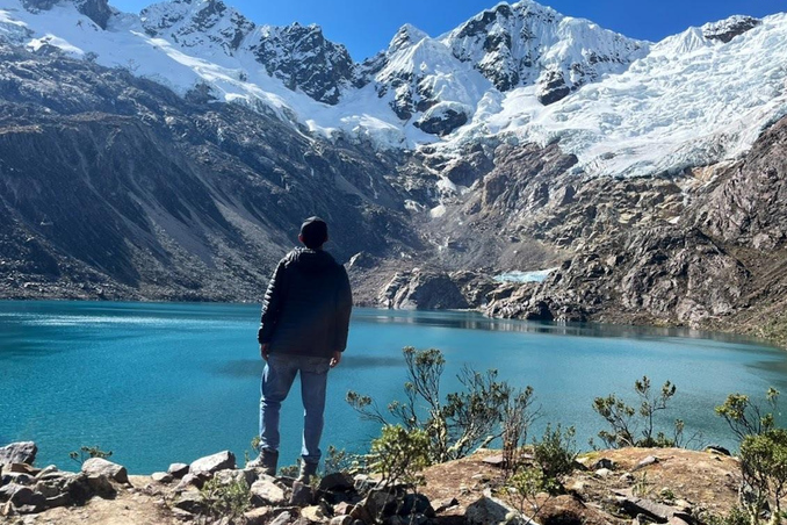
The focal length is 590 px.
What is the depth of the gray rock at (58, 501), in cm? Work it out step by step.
Edges: (45, 502), (71, 499)
Real size ≈ 30.4 cm
Apparent size = √((71 − 45)² + (502 − 499)²) = 26 px
Distance from the camera = focal length × real size ÷ apparent size = 590 × 30.4 ÷ 26 = 689.8 cm
